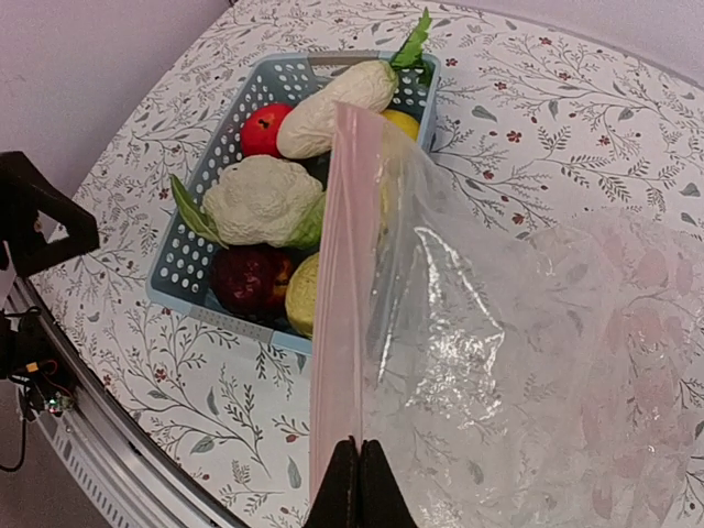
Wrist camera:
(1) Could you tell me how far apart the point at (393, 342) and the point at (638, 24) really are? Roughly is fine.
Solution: 534 millimeters or so.
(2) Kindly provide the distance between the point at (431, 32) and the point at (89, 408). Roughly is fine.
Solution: Just about 679 millimeters.
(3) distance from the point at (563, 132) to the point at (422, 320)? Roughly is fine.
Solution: It comes to 261 millimeters.
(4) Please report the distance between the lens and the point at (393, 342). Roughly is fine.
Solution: The point at (393, 342) sits about 301 millimeters away.
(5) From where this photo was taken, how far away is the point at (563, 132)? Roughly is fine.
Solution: Approximately 351 millimeters.
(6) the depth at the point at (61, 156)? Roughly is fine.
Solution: That's 510 millimeters.
